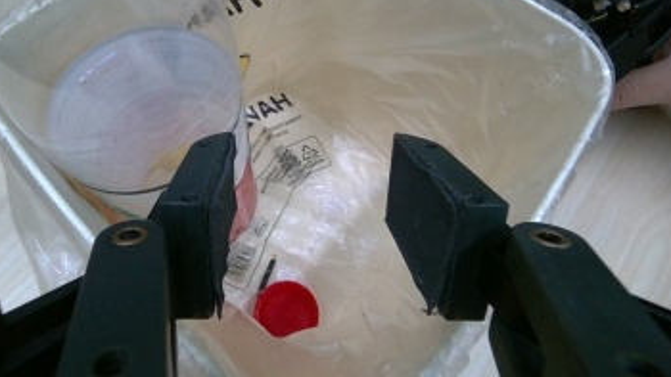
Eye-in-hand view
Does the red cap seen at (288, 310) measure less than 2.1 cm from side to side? no
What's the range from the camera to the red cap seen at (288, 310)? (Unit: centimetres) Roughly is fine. Close to 22 cm.
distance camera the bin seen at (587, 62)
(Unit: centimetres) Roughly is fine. The bin seen at (587, 62) sits about 14 cm away.
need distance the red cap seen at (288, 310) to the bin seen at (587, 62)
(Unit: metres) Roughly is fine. That's roughly 0.17 m.
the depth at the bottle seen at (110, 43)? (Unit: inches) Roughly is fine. 4 in.
